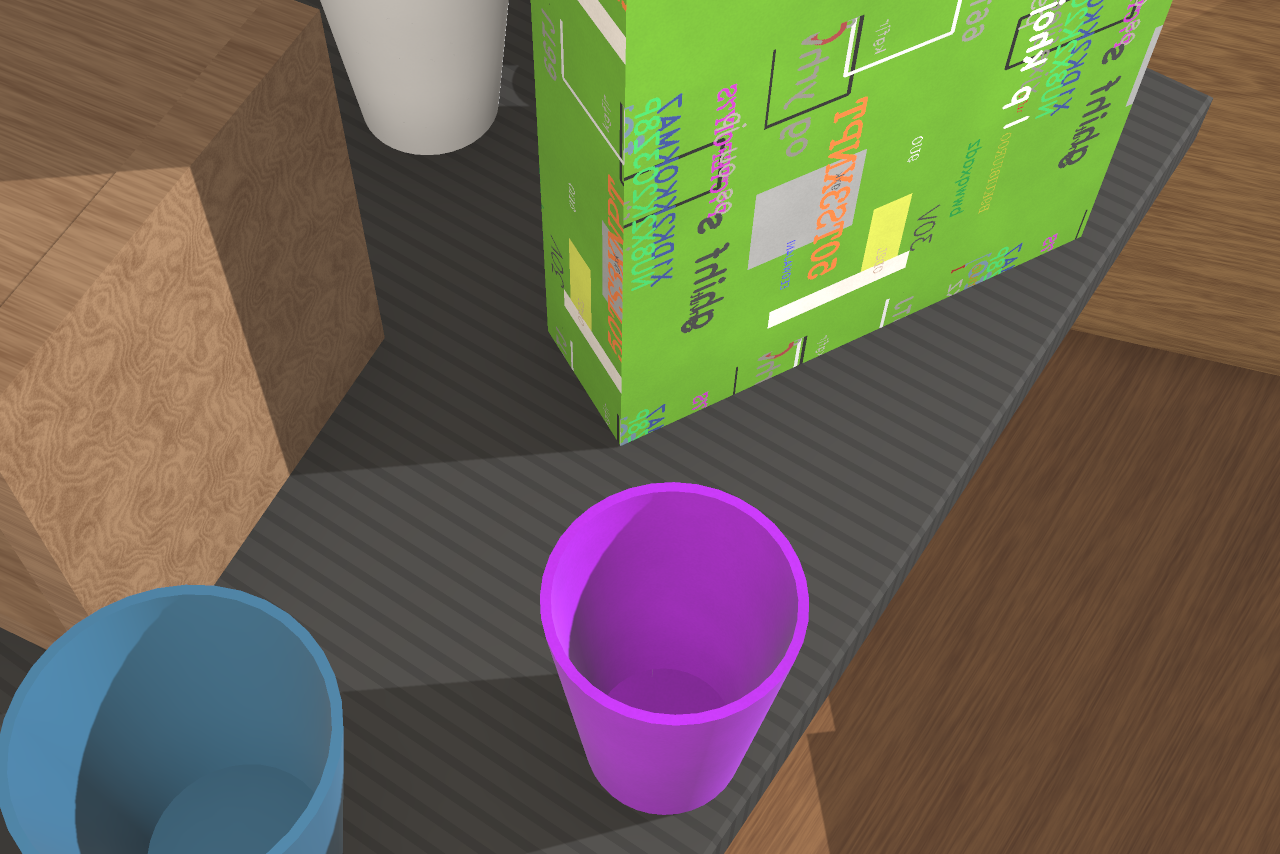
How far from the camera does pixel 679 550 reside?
0.49 m

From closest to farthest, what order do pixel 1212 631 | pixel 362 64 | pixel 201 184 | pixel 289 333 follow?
pixel 201 184
pixel 289 333
pixel 362 64
pixel 1212 631

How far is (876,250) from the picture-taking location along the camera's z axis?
57.4cm

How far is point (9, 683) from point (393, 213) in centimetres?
23.0

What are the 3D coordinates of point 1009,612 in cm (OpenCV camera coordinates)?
(33.5, 16.8, 148.1)

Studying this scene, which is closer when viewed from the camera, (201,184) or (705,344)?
(201,184)

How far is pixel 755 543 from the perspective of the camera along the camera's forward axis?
0.47 meters

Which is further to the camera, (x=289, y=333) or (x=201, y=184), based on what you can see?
(x=289, y=333)

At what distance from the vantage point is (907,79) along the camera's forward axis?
50.1cm

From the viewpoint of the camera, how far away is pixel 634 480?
586 millimetres

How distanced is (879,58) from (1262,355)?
4.077 ft

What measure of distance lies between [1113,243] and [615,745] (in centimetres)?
31.6

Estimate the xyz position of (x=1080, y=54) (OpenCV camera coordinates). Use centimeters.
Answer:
(14.6, -12.3, 54.1)

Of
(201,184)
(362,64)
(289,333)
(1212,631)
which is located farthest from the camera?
(1212,631)

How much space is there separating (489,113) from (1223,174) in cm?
95.1

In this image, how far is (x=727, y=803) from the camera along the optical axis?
522 mm

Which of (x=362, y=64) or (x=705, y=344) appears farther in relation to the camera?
(x=362, y=64)

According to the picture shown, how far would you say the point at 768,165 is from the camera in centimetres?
50.0

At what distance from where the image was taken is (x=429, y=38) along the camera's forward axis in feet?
1.97

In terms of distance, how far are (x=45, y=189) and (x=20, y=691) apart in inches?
5.29

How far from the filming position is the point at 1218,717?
4.692ft

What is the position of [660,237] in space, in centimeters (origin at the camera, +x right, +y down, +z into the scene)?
(0.6, -5.8, 50.1)
